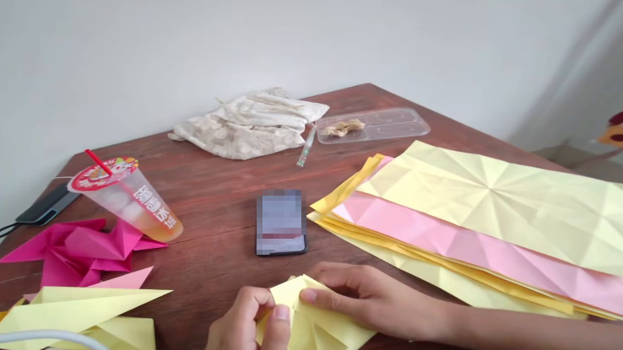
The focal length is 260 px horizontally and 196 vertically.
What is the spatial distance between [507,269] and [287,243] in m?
0.238

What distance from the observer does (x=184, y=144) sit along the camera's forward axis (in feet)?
2.191

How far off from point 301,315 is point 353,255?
13.0 centimetres

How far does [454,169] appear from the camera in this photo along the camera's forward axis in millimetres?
470

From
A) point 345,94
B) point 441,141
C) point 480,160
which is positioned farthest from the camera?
point 345,94

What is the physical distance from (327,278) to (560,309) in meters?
0.215

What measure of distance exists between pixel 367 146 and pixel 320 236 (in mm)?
285

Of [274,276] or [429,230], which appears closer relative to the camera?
[274,276]

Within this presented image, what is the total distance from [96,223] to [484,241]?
0.560 metres

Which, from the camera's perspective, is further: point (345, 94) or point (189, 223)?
point (345, 94)

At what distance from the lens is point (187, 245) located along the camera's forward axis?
1.222ft

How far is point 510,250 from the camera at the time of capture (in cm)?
33.5

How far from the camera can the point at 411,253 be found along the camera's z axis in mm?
340

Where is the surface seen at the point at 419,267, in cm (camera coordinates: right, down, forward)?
(12.2, 14.5, 32.9)

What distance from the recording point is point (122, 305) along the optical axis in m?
0.260

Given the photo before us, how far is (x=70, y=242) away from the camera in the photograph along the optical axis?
1.141ft

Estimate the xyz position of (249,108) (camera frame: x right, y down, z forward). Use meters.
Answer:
(-0.166, -0.227, 0.685)

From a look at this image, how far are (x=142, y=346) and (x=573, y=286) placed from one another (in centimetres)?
43.2

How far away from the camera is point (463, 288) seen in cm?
30.4

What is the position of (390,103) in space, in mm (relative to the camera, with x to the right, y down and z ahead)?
(183, -233, 730)

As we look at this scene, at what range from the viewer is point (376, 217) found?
14.95 inches

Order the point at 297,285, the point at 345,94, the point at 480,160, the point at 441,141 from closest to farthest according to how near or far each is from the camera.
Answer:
the point at 297,285 < the point at 480,160 < the point at 441,141 < the point at 345,94
